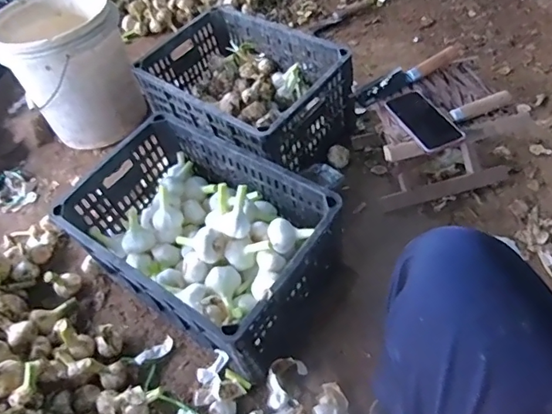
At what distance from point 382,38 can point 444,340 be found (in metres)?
1.22

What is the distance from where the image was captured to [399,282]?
449 millimetres

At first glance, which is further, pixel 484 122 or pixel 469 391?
pixel 484 122

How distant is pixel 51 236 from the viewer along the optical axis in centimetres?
107.0

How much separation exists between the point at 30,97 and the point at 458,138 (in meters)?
1.01

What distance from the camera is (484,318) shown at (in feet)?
1.33

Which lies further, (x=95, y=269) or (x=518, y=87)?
(x=518, y=87)

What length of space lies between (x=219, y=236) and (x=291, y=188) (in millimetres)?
155

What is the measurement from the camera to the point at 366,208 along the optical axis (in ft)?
3.28

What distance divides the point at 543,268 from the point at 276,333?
0.52 meters

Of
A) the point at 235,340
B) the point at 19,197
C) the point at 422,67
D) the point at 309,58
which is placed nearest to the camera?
the point at 235,340

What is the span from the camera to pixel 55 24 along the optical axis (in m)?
1.24

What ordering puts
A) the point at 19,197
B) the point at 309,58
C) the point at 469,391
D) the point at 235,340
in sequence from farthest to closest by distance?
the point at 19,197 → the point at 309,58 → the point at 235,340 → the point at 469,391

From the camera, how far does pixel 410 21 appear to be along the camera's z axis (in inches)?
57.66

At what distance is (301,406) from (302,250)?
0.915 ft

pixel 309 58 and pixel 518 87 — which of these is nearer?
pixel 309 58

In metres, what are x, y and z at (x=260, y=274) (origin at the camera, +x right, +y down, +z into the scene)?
(-0.027, 0.118, 0.799)

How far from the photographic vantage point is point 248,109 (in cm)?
107.4

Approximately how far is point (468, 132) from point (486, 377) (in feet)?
1.88

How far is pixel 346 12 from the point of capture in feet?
5.04

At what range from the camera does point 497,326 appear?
401 millimetres

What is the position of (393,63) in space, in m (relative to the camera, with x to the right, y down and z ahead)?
(0.349, -0.424, 1.356)

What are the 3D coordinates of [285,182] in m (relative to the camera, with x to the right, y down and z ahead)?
(0.018, -0.043, 0.817)
